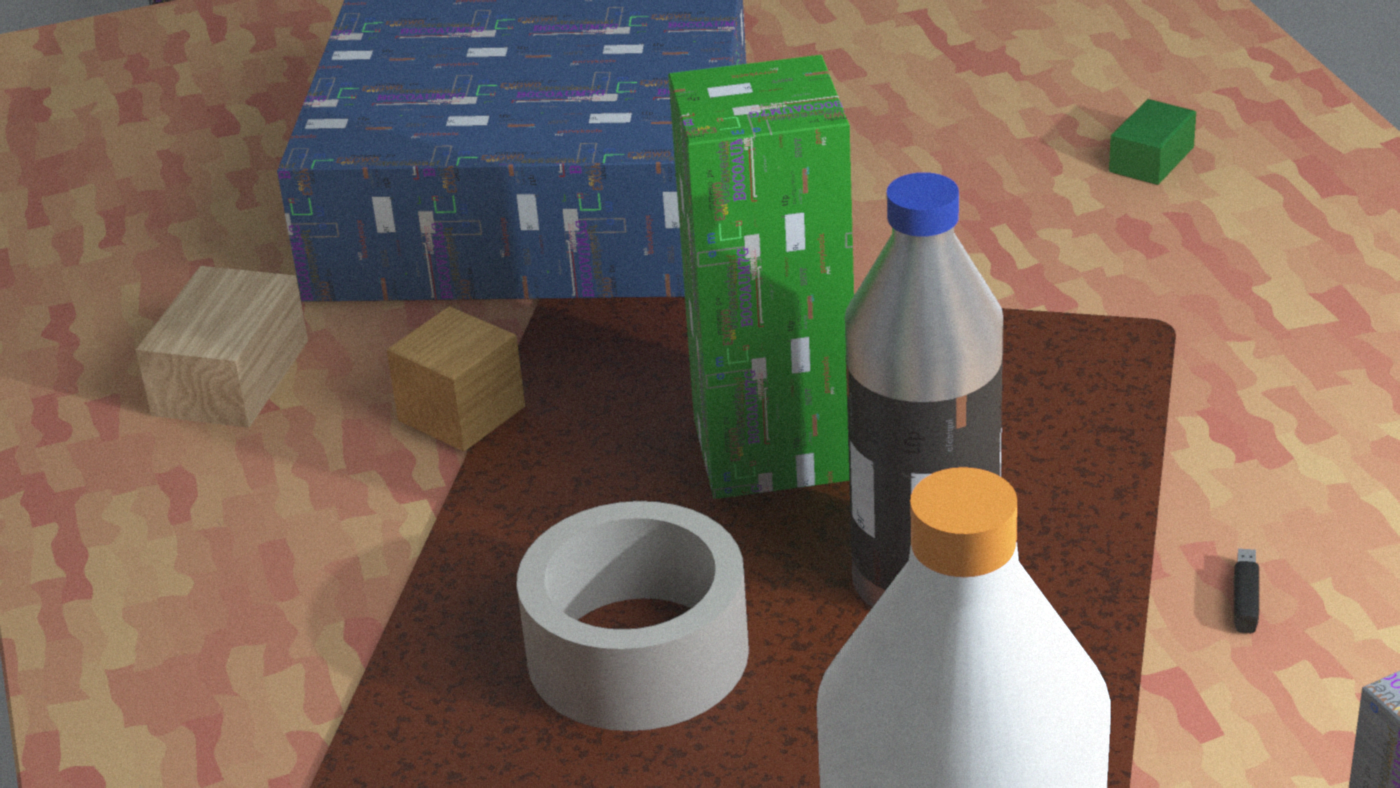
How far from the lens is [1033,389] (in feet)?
4.125

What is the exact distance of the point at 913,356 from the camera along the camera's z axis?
1.032 m

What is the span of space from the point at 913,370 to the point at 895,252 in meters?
0.050

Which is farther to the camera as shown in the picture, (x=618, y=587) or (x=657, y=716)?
(x=618, y=587)

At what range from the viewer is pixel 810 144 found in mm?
1090

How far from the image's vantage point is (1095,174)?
56.21 inches

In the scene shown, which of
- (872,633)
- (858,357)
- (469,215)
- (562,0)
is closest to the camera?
(872,633)

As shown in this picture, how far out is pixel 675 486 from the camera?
3.970ft

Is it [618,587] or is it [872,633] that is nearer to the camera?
[872,633]

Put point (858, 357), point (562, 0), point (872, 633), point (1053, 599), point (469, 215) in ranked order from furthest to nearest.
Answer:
point (562, 0) → point (469, 215) → point (1053, 599) → point (858, 357) → point (872, 633)

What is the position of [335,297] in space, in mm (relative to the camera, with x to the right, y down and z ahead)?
(-202, -54, 1360)

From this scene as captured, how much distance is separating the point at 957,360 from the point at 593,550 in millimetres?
198

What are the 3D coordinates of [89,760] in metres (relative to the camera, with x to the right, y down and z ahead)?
(-0.269, 0.162, 1.081)

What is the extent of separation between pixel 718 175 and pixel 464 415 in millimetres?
217

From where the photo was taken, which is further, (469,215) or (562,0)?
(562,0)

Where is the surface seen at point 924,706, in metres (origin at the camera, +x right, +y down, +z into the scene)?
(0.064, 0.090, 0.703)

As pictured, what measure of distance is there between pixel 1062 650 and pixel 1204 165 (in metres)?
0.766

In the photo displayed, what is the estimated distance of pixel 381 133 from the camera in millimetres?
1338

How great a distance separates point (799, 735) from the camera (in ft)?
3.489

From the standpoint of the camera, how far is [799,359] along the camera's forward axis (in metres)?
1.158

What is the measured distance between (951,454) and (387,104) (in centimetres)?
45.4

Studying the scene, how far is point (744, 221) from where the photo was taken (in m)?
1.109

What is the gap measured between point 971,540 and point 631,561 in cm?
46.1
